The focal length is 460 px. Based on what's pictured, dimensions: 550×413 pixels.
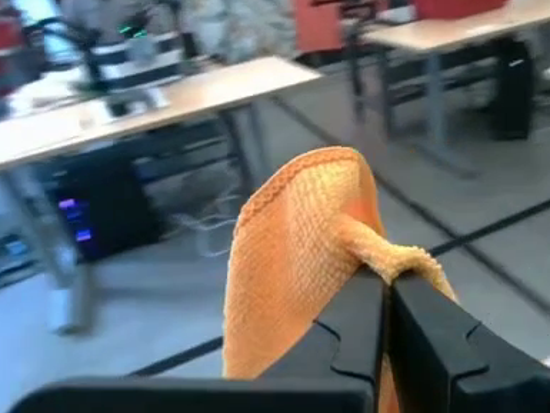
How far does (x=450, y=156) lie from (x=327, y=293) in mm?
3305

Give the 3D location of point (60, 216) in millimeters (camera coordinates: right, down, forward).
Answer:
(-1186, 56, 2796)

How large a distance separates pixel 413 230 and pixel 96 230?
184.5 centimetres

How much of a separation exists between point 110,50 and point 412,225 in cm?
183.4

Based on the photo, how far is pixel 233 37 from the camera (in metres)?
5.23

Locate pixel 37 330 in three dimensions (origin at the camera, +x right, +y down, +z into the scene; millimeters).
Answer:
(-1175, 625, 2508)

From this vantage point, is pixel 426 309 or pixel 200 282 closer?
pixel 426 309

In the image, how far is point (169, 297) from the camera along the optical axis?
8.245ft

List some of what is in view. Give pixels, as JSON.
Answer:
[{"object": "cloth", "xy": [299, 256]}]

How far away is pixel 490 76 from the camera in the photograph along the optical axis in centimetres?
374.2

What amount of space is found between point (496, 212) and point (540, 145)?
1.02 meters

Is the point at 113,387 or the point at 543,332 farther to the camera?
the point at 543,332

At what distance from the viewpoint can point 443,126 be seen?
324.2 centimetres

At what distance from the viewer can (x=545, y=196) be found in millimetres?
2546

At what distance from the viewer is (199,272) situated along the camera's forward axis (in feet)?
8.70

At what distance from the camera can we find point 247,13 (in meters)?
5.20

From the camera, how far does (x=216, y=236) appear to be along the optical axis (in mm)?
2962

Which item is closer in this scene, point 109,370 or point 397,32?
point 109,370
